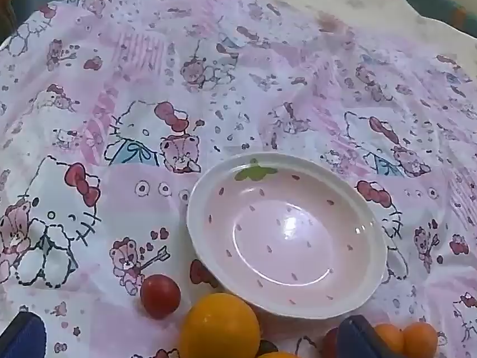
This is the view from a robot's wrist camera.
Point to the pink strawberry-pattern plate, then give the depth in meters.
column 351, row 301, 0.264 metres
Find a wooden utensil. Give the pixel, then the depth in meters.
I can't spot any wooden utensil.
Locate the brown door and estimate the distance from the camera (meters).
I don't see a brown door.
